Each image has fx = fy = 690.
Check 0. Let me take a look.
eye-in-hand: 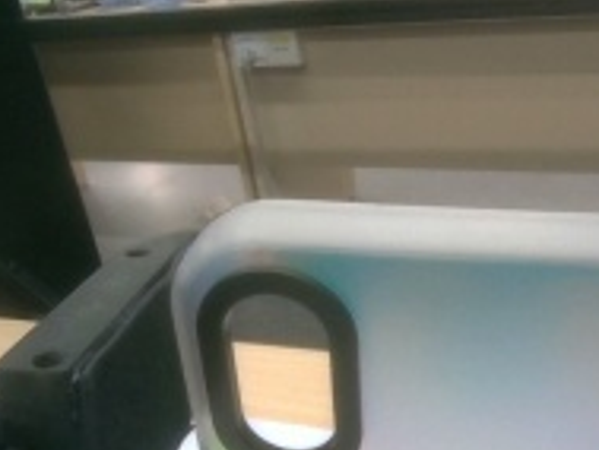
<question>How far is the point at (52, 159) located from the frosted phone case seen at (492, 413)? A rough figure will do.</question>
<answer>About 1506 millimetres.</answer>
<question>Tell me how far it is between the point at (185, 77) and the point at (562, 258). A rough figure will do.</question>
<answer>Best guess: 1798 millimetres.</answer>
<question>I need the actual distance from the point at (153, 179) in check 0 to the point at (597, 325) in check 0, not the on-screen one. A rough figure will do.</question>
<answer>2698 millimetres or so.</answer>
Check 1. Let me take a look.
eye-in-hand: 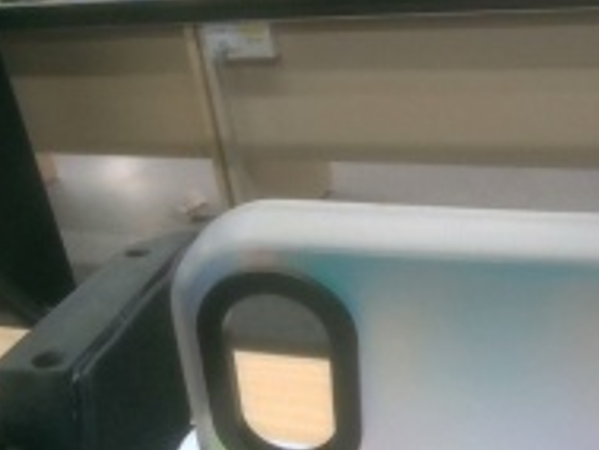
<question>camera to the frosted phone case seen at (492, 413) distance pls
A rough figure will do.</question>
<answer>About 77 millimetres.</answer>
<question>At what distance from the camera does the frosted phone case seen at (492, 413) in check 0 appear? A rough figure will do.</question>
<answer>It's about 76 millimetres away.</answer>
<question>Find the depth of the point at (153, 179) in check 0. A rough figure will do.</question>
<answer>I'd say 2701 millimetres.</answer>
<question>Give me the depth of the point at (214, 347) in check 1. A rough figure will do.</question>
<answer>It's roughly 81 millimetres from the lens.</answer>
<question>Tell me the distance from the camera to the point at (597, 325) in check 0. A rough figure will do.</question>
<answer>Approximately 69 millimetres.</answer>
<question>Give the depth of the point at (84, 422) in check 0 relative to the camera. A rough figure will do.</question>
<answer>I'd estimate 74 millimetres.</answer>
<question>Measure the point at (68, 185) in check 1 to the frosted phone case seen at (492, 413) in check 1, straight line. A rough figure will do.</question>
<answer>Straight line: 2905 millimetres.</answer>
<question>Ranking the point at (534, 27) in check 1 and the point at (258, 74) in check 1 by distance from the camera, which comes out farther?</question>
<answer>I think the point at (258, 74) in check 1.</answer>
